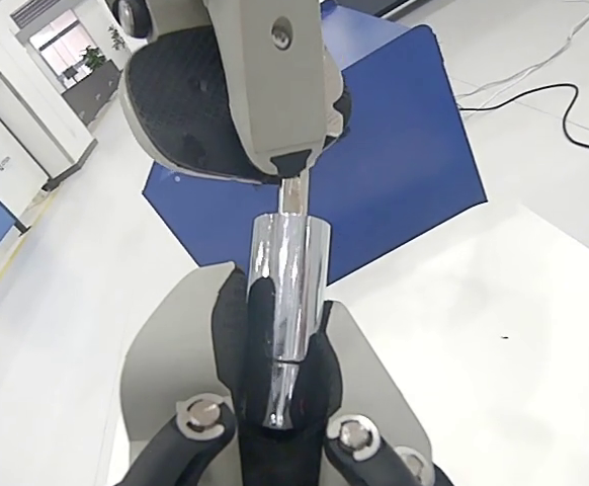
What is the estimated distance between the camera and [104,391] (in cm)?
191.2

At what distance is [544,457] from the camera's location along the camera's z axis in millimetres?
340

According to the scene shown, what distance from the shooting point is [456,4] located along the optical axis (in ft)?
12.176

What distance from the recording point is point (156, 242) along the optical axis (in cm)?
295.3

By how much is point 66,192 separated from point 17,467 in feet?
15.104

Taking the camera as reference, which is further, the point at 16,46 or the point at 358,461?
the point at 16,46

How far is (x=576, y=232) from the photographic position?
4.559ft

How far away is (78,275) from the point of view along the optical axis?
3.235m

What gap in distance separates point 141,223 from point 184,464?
3.492 meters

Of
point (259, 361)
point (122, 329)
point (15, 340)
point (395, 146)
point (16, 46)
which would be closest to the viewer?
point (259, 361)

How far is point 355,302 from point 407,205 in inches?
6.85

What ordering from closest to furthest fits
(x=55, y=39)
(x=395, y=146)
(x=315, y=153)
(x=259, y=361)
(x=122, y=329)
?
(x=259, y=361), (x=315, y=153), (x=395, y=146), (x=122, y=329), (x=55, y=39)

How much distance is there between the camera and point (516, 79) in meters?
2.316

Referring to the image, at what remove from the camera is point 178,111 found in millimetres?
123

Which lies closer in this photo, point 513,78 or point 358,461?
point 358,461

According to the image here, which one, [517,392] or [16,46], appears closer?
[517,392]

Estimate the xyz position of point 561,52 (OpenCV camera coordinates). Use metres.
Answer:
(1.210, -0.863, 2.316)

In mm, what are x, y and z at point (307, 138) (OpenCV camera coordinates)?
(3, -25, 120)

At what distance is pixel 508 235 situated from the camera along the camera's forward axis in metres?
0.560

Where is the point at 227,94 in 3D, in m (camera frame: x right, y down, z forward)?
(-0.017, -0.037, 0.128)

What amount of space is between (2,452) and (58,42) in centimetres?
682.3

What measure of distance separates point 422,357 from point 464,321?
5.8 centimetres

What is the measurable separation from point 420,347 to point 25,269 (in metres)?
4.340
